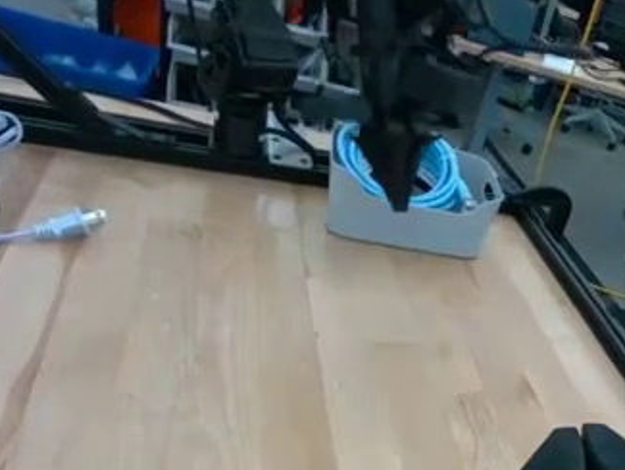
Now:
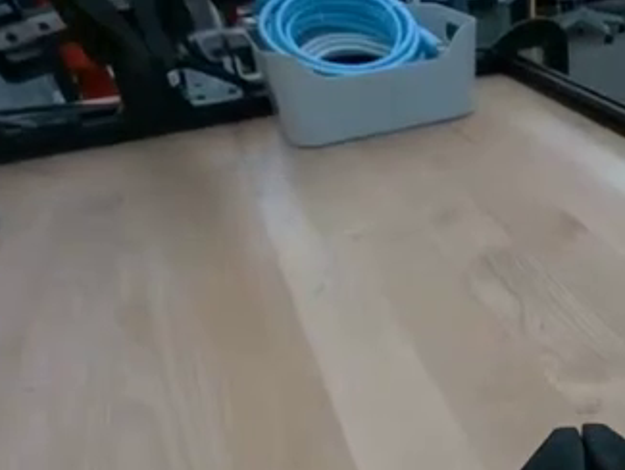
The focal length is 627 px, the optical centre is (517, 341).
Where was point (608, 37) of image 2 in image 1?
[612, 144]
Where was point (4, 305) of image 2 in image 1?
[108, 310]
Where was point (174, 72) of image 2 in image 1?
[265, 135]
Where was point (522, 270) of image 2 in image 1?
[484, 418]
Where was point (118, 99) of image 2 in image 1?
[210, 128]
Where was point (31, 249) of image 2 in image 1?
[128, 260]
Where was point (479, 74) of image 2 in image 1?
[497, 212]
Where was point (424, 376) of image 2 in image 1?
out of view
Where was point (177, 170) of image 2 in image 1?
[246, 220]
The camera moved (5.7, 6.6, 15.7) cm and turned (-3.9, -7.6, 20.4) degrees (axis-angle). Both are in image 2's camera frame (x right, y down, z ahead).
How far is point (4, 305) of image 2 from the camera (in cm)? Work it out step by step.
Same point in image 1: (108, 310)
Lens distortion: too large to triangulate
Depth by eye ≈ 37.0 cm
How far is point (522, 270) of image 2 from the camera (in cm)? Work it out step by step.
Same point in image 1: (484, 418)
Lens distortion: small
Without the rotation = (484, 418) rotated by (3.9, 7.6, -20.4) degrees = (587, 368)
Parallax in y = 368 - 270 = 98 px
Pixels from centre = 368 - 341 = 27 px
Depth = (focal length × move down - pixels from centre × move ahead) / parallax = (627 × 6.6 - 27 × 15.7) / 98 = (4138.2 - 423.9) / 98 = 3714.3 / 98 = 37.9 cm
